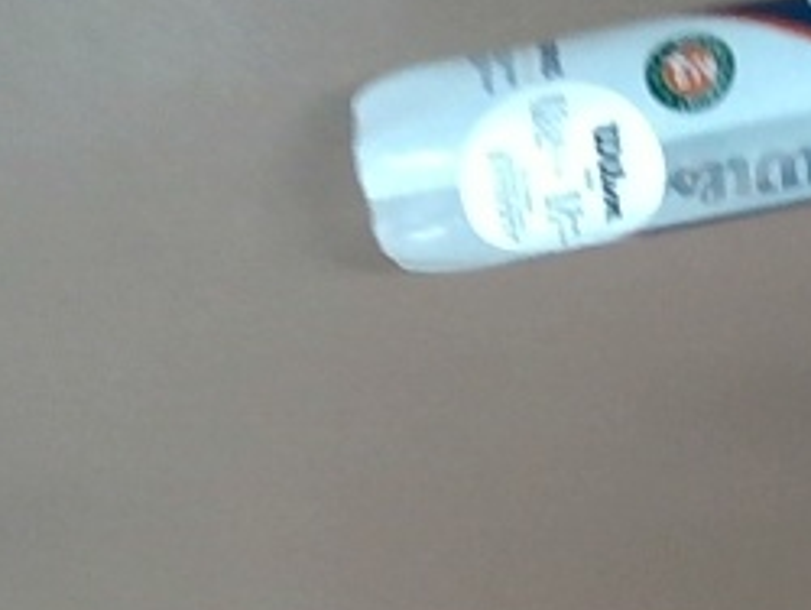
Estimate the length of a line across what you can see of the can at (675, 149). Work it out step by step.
True size ≈ 6.9 cm
Edge pixels: (650, 21), (690, 221)
Apparent size = √((690 − 650)² + (221 − 21)²) = 204 px
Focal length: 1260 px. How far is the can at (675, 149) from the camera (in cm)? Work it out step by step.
Distance from the camera = focal length × true size / apparent size = 1260 × 6.9 / 204 = 42.6 cm
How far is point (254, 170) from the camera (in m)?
0.503
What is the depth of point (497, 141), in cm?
42.4
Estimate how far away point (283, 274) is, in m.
0.517
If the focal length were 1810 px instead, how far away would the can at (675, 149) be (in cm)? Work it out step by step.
Distance from the camera = focal length × true size / apparent size = 1810 × 6.9 / 204 = 61.2 cm
